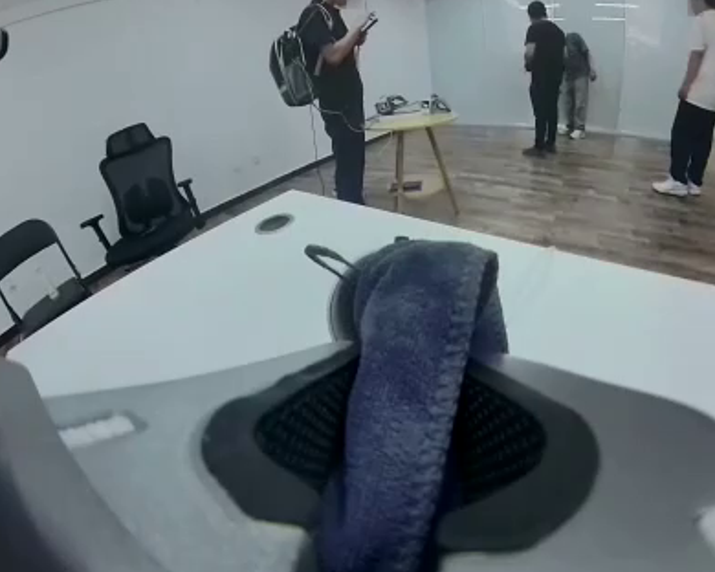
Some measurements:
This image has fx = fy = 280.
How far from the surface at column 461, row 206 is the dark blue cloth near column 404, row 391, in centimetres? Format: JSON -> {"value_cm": 187}
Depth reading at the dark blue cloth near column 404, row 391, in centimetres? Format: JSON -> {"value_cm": 8}
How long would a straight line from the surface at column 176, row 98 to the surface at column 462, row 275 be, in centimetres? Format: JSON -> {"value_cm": 265}
